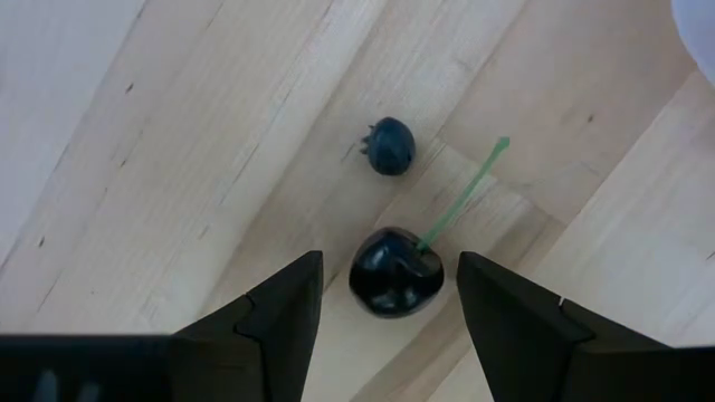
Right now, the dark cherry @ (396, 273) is 0.9 cm from the gripper tips.
